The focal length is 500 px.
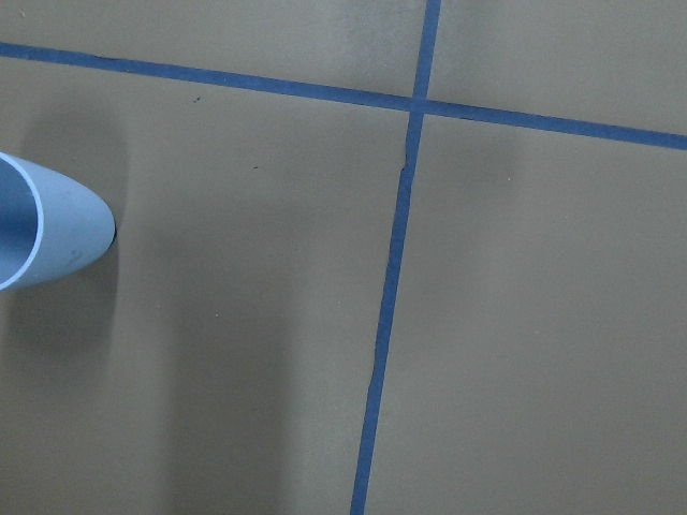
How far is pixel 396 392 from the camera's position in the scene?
0.364 m

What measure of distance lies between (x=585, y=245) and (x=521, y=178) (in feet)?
0.220

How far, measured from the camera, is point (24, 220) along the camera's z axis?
347mm

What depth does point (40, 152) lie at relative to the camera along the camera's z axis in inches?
14.31

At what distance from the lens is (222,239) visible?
36.3 cm

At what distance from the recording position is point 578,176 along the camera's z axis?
0.357 metres

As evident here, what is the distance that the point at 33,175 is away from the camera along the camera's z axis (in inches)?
10.45

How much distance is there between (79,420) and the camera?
0.369 m

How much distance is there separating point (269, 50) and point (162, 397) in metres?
0.266

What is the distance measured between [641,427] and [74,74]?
48.8 centimetres

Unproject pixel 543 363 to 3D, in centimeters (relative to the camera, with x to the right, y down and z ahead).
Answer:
(14.5, 7.8, 36.1)

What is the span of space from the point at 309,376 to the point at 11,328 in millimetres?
225

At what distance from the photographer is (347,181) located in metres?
0.360

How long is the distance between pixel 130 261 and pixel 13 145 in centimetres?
12.1

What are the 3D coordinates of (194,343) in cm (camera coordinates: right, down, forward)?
(-11.0, 6.5, 36.6)

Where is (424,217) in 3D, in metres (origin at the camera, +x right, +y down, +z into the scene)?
(0.058, -0.028, 0.360)

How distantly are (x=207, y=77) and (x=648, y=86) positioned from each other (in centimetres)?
31.7

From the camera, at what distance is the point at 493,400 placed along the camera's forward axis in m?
0.363
